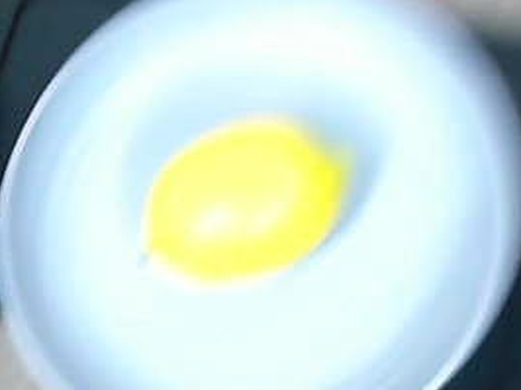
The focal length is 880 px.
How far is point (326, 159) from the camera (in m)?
0.31
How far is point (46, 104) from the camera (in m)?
0.36
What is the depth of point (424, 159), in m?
0.34
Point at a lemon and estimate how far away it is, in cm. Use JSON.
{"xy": [243, 202], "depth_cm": 30.3}
